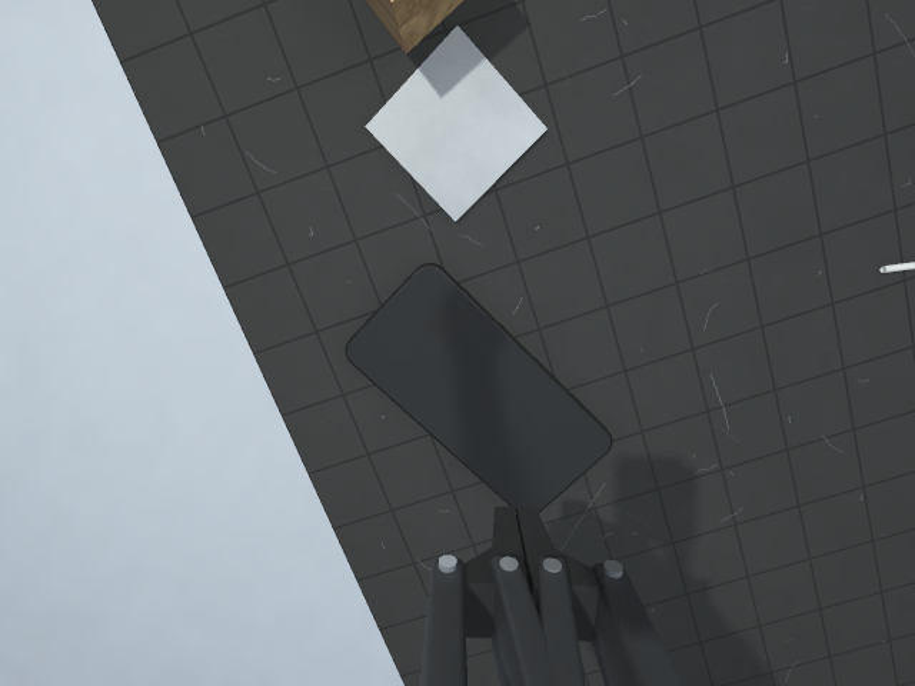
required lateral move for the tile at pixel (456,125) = Left.
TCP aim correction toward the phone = Left: 0.6 centimetres / up: 0.1 centimetres.
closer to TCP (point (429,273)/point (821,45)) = Point (429,273).
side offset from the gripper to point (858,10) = Right: 18.2 centimetres.
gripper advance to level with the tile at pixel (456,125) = 13.3 centimetres.
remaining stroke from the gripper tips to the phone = 12.7 centimetres.
